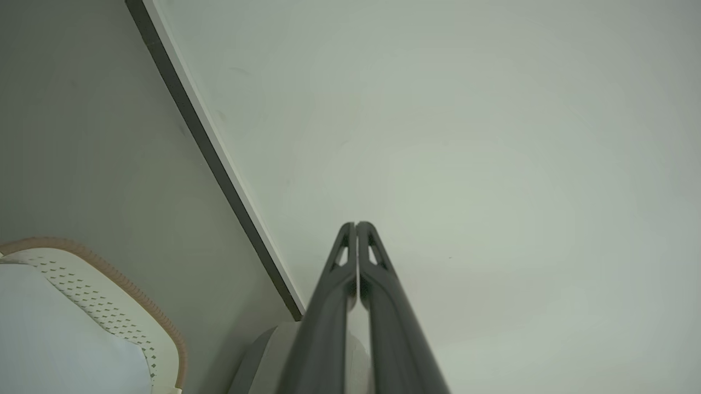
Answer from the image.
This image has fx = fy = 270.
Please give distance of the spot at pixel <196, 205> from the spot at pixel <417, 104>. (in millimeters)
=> 536 millimeters
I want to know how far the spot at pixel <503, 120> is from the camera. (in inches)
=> 20.9 inches
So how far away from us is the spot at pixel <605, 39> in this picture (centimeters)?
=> 42.6 centimeters
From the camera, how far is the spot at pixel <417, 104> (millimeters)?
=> 540 millimeters
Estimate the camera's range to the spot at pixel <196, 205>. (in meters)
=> 0.613 meters
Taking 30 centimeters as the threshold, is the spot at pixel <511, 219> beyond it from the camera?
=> yes
